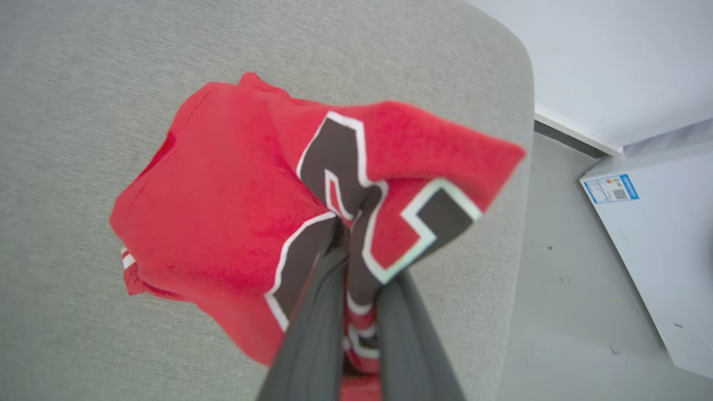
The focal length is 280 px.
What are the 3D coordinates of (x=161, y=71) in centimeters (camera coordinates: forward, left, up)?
(22.0, 15.9, 10.3)

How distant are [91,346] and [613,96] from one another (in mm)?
940

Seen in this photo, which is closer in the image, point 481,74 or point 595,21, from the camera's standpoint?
point 481,74

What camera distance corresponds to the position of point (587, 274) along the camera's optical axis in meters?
0.780

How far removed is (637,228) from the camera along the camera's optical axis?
2.265ft

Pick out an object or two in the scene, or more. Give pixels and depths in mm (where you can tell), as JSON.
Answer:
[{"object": "blue label", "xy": [619, 189], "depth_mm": 685}, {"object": "garment", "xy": [223, 211]}]

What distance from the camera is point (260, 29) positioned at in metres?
0.249

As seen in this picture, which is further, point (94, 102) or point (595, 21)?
point (595, 21)

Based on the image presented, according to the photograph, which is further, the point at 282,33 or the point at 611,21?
the point at 611,21

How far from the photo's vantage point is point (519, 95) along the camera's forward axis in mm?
332

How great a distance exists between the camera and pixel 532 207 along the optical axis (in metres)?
0.767

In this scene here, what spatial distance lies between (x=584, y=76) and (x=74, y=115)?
820 mm

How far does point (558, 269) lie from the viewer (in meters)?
0.765

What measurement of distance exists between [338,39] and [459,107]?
5.67 inches

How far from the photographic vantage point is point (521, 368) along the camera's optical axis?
0.706 m

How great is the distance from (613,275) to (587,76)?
0.626m

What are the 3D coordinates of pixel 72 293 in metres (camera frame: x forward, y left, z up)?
(0.189, 0.207, -0.072)

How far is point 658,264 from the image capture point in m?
0.684
